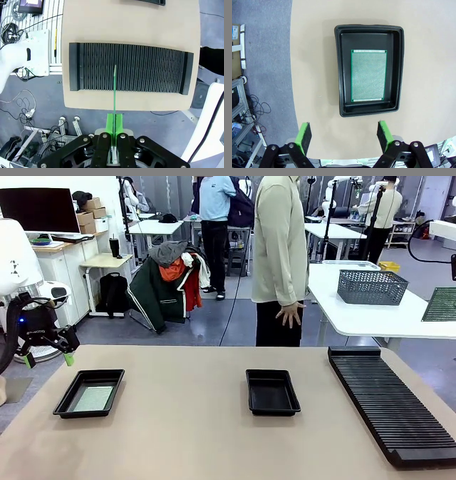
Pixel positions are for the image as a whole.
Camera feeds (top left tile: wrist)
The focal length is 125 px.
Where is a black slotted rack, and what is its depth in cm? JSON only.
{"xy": [147, 70], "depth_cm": 46.1}
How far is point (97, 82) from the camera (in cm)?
47.2
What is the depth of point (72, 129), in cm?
159.3
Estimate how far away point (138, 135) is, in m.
1.634
